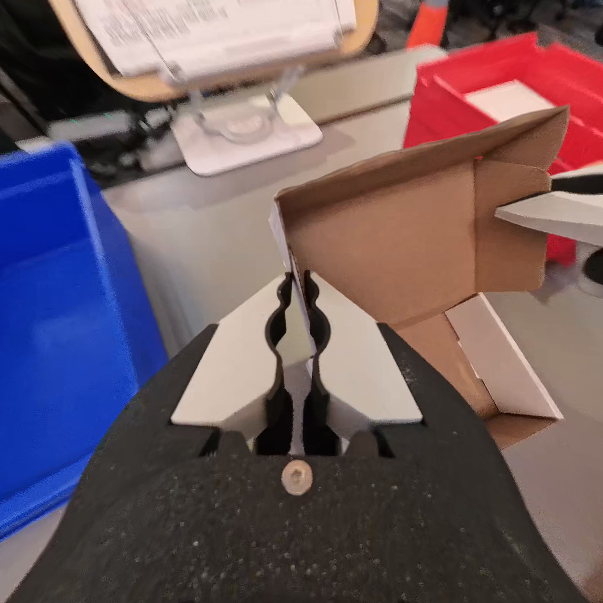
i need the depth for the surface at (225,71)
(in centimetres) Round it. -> Somewhere near 27 centimetres.
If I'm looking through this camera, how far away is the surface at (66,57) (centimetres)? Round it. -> Roughly 104 centimetres from the viewpoint.
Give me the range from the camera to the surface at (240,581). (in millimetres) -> Maybe 38 millimetres.
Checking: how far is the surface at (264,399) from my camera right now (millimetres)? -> Around 69 millimetres.
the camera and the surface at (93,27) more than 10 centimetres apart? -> Yep
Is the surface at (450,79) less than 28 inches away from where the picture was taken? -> Yep
